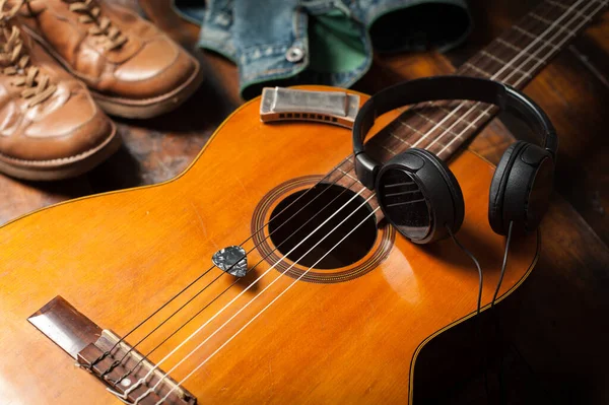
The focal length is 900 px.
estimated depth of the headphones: 70 cm
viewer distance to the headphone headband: 84 cm
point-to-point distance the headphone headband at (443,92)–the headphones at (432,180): 17 cm
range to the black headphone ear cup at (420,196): 72 cm
